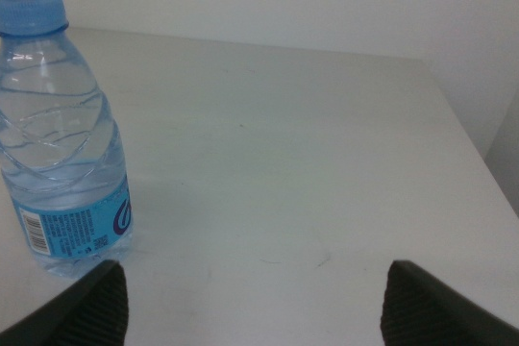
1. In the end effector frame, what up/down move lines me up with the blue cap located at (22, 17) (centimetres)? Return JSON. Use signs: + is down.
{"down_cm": -6.8}
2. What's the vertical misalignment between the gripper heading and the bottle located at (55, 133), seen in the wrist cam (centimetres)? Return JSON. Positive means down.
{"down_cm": -1.5}
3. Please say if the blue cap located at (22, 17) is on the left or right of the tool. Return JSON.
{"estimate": "left"}
